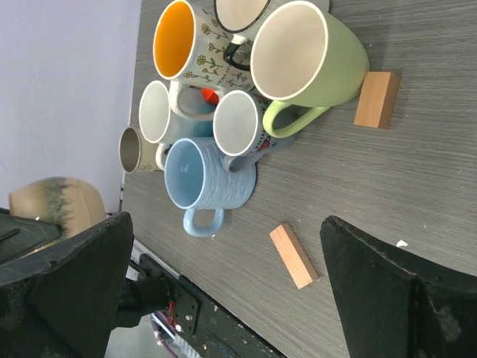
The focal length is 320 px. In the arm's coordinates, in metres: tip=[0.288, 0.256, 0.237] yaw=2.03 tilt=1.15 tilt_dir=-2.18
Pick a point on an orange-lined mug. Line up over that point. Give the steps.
Orange-lined mug: pixel (193, 63)
Spot straight below the gripper: (402, 209)
Gap right in the picture: about -0.166 m
Gap up in the picture: about 0.158 m
Picture right, in the arm's axes = (cos(yaw), sin(yaw)) = (cos(2.03), sin(2.03)) = (-0.443, 0.896)
Picture up, in the arm's axes = (-sin(yaw), cos(yaw)) = (-0.896, -0.443)
Move = gap right * picture right + gap up * picture up = -0.166 * (-0.443, 0.896) + 0.158 * (-0.896, -0.443) = (-0.068, -0.219) m
New position = tip + move = (0.288, 0.256) + (-0.068, -0.219) = (0.220, 0.037) m
Distance to move = sqrt((-0.068)^2 + (-0.219)^2) = 0.229 m
Already lined up (within 0.02 m)? 0.229 >= 0.02, so no
